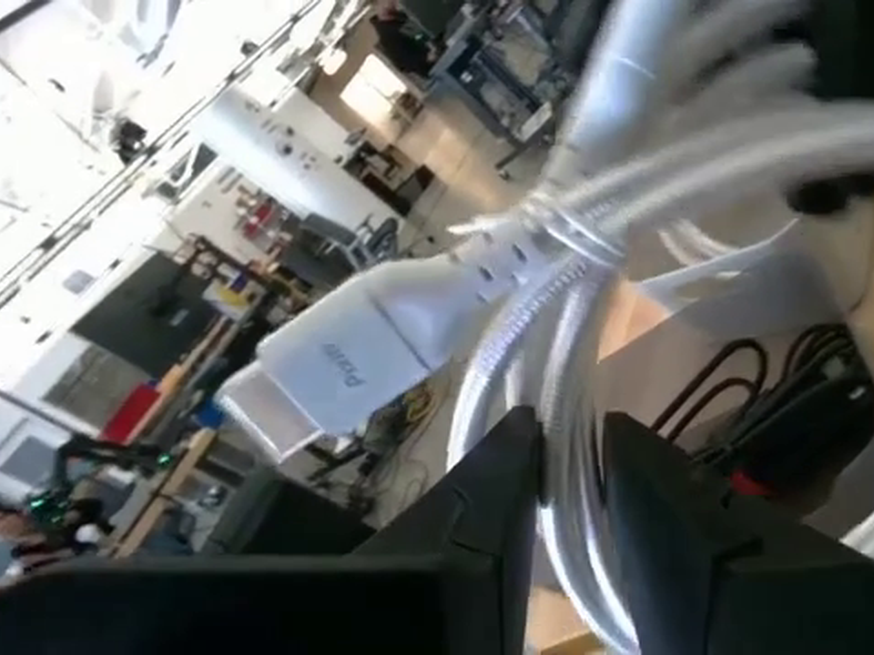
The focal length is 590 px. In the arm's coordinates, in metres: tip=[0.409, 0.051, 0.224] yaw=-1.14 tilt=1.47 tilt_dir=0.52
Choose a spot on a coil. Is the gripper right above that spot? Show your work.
Coil: at (556, 393)
Going straight down, the gripper lands at: (571, 435)
Gap right in the picture: about 0.004 m
Gap up in the picture: about -0.001 m
Picture right, in the arm's axes = (cos(yaw), sin(yaw)) = (cos(-1.14), sin(-1.14)) = (0.418, -0.909)
Picture up, in the arm's axes = (-sin(yaw), cos(yaw)) = (0.909, 0.418)
Move = gap right * picture right + gap up * picture up = 0.004 * (0.418, -0.909) + (-0.001) * (0.909, 0.418) = (0.001, -0.004) m
Target = tip + move = (0.409, 0.051) + (0.001, -0.004) = (0.410, 0.047) m
Distance to move = sqrt(0.001^2 + (-0.004)^2) = 0.004 m
Lined up (within 0.02 m)? 0.004 < 0.02, so yes
